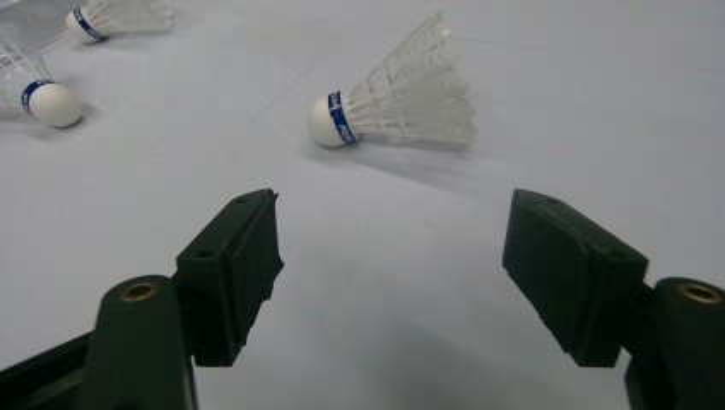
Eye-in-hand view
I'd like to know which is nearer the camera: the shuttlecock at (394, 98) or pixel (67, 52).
shuttlecock at (394, 98)
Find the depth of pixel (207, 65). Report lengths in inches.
10.8
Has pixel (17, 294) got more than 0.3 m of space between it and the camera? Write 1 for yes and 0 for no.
0
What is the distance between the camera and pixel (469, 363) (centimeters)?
12.1
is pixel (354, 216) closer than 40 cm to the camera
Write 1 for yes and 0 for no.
1
